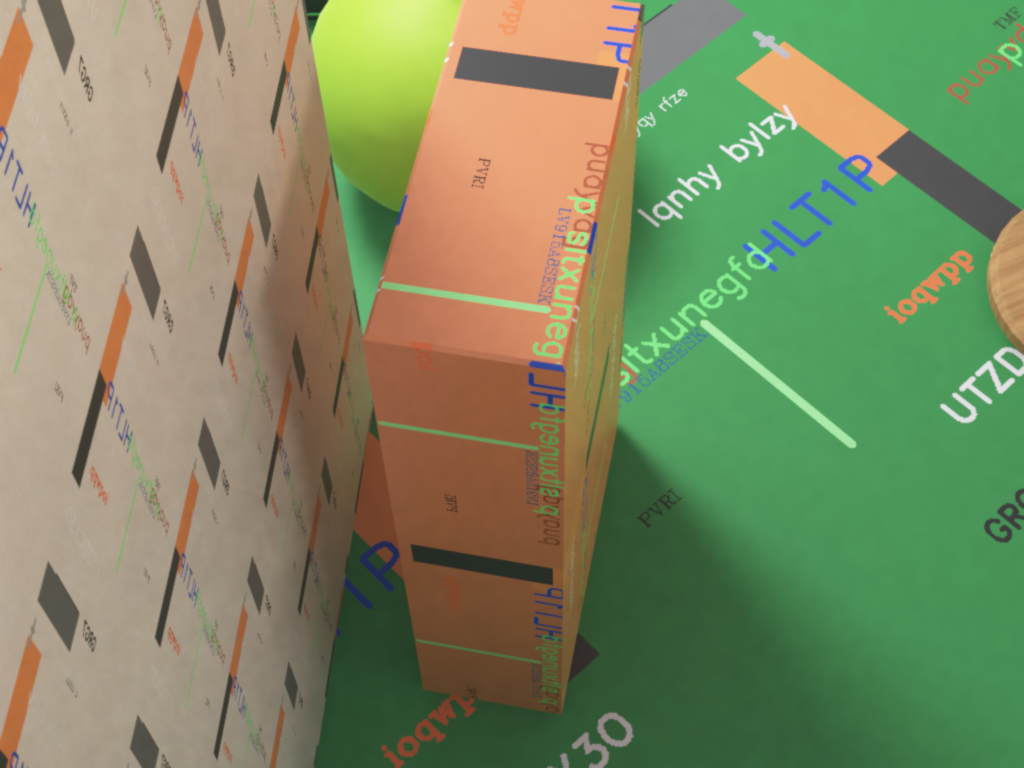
the point at (830, 484)/the box at (509, 339) farther from lens ... The point at (830, 484)
the box at (509, 339) to the point at (830, 484) dist ... 20 cm
closer: the point at (745, 243) or the point at (74, 146) ... The point at (74, 146)
the point at (498, 77) depth estimate ... 32 cm
the point at (366, 298)-the point at (207, 493) closer to camera ... The point at (207, 493)
spatial distance the point at (207, 493) to the point at (498, 77) ... 10 cm
lens-to-point at (515, 398) distance ... 30 cm
